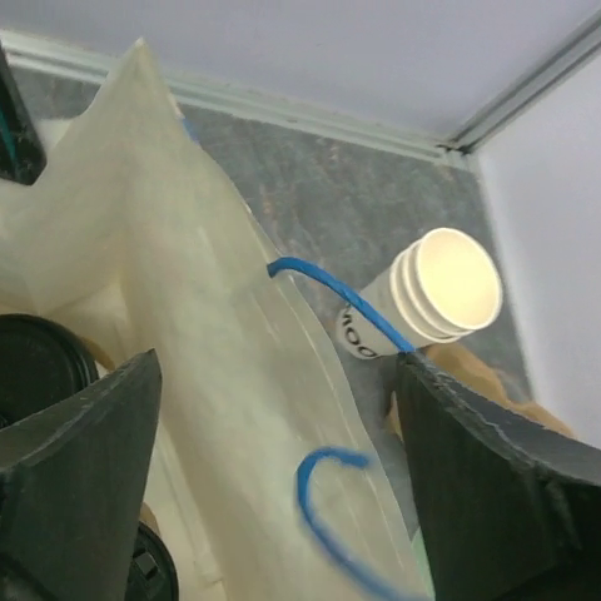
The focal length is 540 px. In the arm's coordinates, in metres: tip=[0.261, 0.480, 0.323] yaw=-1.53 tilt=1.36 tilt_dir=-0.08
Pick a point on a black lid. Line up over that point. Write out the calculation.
Black lid: at (10, 366)
Where the gripper would land: (88, 479)
Gap right in the picture ≈ -0.065 m
Gap up in the picture ≈ 0.037 m
Picture right, in the arm's axes = (cos(yaw), sin(yaw)) = (cos(-1.53), sin(-1.53)) = (0.041, -0.999)
Picture up, in the arm's axes = (-sin(yaw), cos(yaw)) = (0.999, 0.041)
Move = gap right × picture right + gap up × picture up = -0.065 × (0.041, -0.999) + 0.037 × (0.999, 0.041) = (0.034, 0.066) m
New position = tip + move = (0.261, 0.480) + (0.034, 0.066) = (0.295, 0.546) m
Length of the move = √(0.034² + 0.066²) = 0.074 m
Already lined up (within 0.02 m)? 0.074 ≥ 0.02, so no
